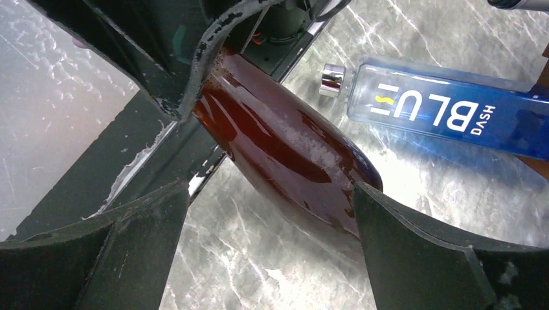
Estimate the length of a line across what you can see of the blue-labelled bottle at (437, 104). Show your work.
Actual size ≈ 6.7 cm
Endpoints: (431, 135), (445, 68)
Size in pixels = √((445 - 431)² + (135 - 68)²) = 68 px
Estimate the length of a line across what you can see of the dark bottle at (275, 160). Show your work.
Actual size ≈ 5.7 cm
Endpoints: (254, 187), (315, 111)
Size in pixels = √((315 - 254)² + (187 - 111)²) = 97 px
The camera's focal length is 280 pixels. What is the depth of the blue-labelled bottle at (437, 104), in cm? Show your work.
Distance from the camera = focal length · actual size / size in pixels = 280 · 6.7 / 68 = 27.6 cm
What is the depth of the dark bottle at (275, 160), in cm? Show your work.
Distance from the camera = focal length · actual size / size in pixels = 280 · 5.7 / 97 = 16.5 cm
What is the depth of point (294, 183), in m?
0.16
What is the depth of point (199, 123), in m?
0.31
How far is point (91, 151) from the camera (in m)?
0.29
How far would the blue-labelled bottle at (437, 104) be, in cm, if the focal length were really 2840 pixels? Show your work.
Distance from the camera = focal length · actual size / size in pixels = 2840 · 6.7 / 68 = 279.8 cm
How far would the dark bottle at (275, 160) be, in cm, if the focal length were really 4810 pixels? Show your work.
Distance from the camera = focal length · actual size / size in pixels = 4810 · 5.7 / 97 = 282.6 cm
